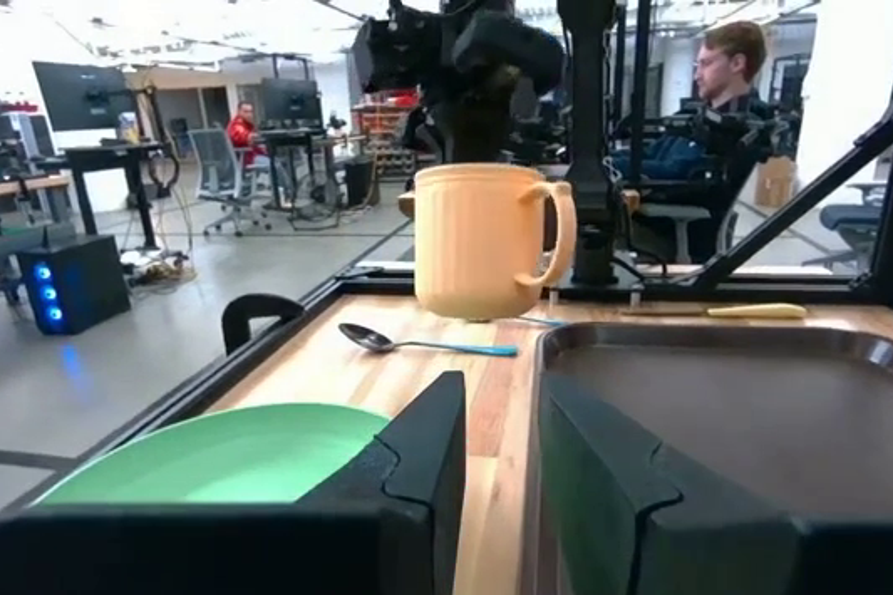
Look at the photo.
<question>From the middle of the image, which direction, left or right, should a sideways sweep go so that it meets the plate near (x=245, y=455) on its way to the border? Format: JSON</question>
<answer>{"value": "left"}</answer>
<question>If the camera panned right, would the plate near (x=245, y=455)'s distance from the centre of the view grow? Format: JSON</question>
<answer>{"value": "yes"}</answer>
